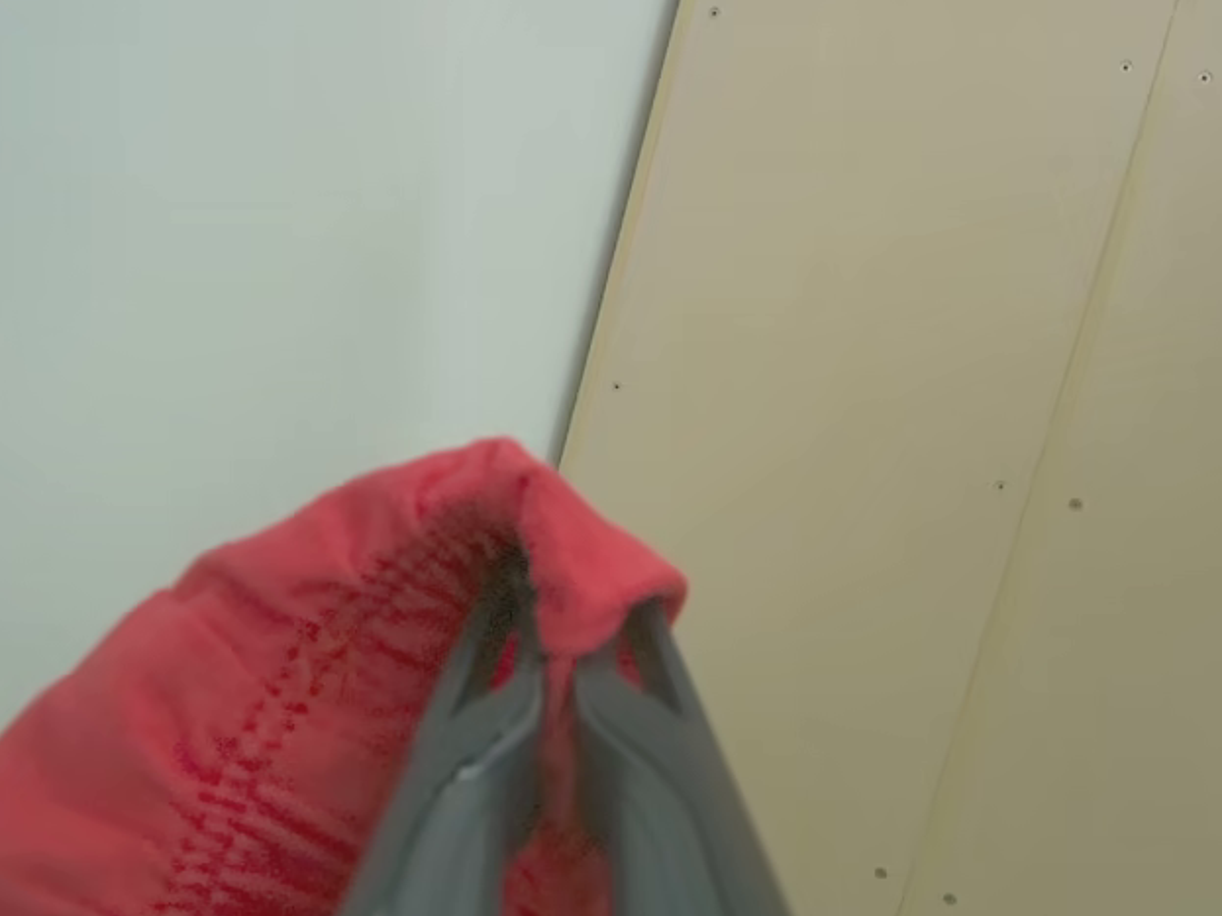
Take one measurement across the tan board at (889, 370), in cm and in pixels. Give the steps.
Real span ~ 46.6 cm
Edge pixels: (608, 296), (1048, 412)
Span in the image = sqrt((1048 - 608)**2 + (412 - 296)**2) = 455 px
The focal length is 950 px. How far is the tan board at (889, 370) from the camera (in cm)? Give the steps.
Distance = focal length * real span / span in the image = 950 * 46.6 / 455 = 97.3 cm
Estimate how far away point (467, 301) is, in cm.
90.6
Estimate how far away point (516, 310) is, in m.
0.977
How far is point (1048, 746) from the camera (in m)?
0.915
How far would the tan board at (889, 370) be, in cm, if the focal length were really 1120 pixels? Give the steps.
Distance = focal length * real span / span in the image = 1120 * 46.6 / 455 = 114.7 cm
